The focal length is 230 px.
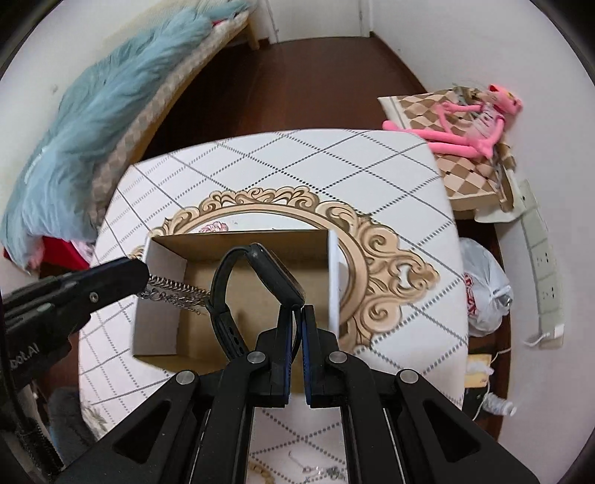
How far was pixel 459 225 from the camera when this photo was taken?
614 millimetres

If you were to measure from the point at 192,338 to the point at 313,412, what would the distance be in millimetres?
150

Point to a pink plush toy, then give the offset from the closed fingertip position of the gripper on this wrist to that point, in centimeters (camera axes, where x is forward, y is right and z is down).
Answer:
[469,127], offset (32.6, 51.3, -41.0)

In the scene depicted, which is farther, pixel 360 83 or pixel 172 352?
pixel 360 83

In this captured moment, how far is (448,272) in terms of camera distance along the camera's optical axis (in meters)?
0.205

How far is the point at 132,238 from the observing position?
0.293 meters

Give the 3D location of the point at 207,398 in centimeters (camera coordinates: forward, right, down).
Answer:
(6.2, -3.0, 4.9)

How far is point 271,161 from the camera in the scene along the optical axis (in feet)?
0.957

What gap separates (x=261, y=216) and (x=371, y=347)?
0.185 m

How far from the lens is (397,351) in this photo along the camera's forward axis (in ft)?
0.623

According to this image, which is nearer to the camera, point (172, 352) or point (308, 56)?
point (172, 352)

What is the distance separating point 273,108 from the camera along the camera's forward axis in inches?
40.54

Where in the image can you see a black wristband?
(257, 283)

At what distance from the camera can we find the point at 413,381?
0.061 meters

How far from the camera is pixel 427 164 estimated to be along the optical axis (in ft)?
0.832

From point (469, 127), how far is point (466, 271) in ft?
1.397

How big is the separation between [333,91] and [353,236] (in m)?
1.190

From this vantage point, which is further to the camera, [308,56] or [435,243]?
[308,56]

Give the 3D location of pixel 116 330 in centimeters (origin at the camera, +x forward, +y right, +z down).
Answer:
(24.4, -26.1, 11.2)

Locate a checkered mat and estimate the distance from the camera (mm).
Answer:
(465, 171), 478 mm
